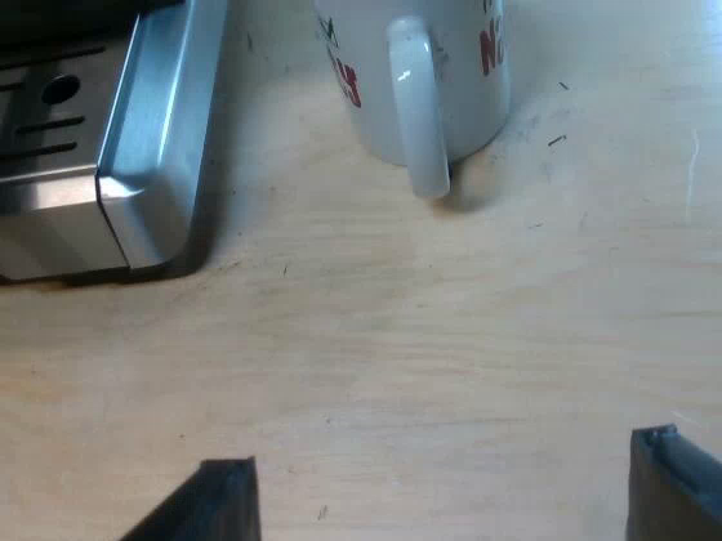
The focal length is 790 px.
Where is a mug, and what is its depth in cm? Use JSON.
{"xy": [419, 65], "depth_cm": 30.3}
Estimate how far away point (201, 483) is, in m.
0.103
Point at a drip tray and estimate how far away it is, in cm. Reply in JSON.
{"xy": [105, 108], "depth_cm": 35.1}
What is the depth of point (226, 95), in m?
0.432
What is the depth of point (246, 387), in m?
0.330
